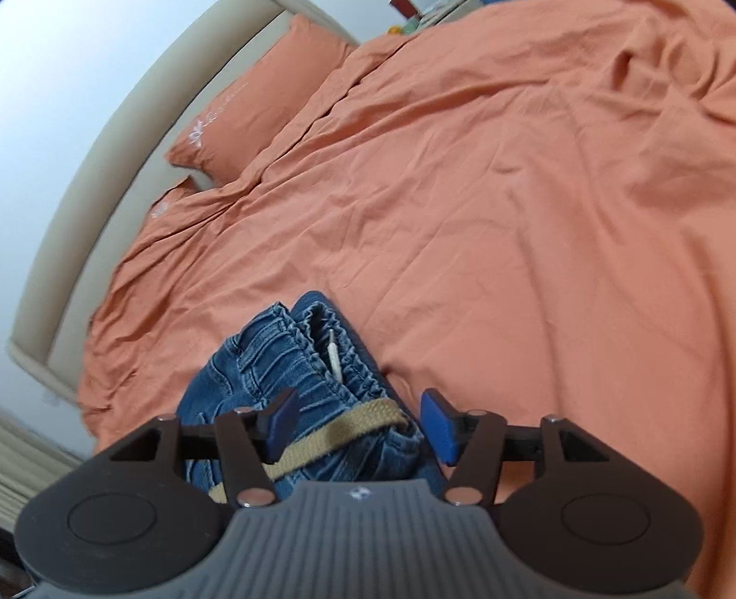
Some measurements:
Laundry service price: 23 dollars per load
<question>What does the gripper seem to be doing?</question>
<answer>Picking up or handling clothing</answer>
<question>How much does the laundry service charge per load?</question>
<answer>23 dollars</answer>
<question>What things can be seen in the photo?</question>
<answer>Bed, orange bedding, pillows, headboard, denim garment, gripper</answer>
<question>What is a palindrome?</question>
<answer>A palindrome is a word or phrase that reads the same forwards and backwards.</answer>
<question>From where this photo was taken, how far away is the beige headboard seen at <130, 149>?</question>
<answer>That's 0.962 meters.</answer>
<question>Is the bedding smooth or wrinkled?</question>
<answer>Wrinkled</answer>
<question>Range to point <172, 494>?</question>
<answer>I'd say 0.050 meters.</answer>
